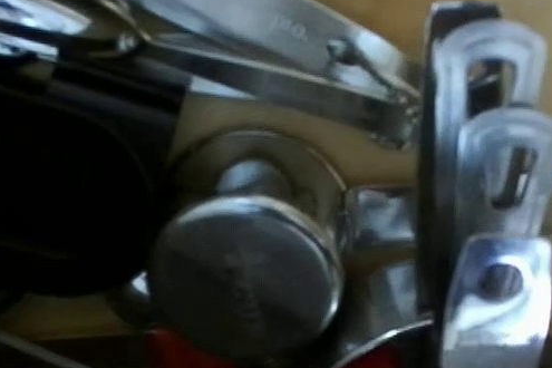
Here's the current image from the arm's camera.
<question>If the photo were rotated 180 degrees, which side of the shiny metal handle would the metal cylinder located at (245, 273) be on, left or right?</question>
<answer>right</answer>
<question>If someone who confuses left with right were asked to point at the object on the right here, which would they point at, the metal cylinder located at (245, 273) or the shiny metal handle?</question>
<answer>the metal cylinder</answer>
